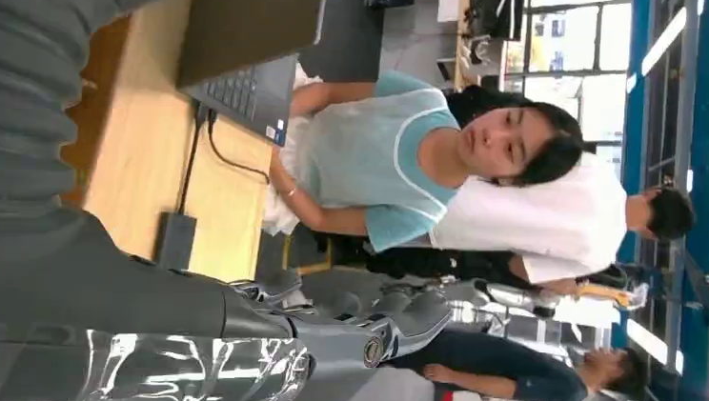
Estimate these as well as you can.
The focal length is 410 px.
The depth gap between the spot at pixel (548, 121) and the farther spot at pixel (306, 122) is 175 mm.
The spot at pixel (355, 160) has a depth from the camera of 926 mm.
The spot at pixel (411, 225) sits 922 mm from the camera.
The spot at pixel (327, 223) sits 967 mm from the camera.
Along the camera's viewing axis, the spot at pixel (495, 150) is 839 mm out.
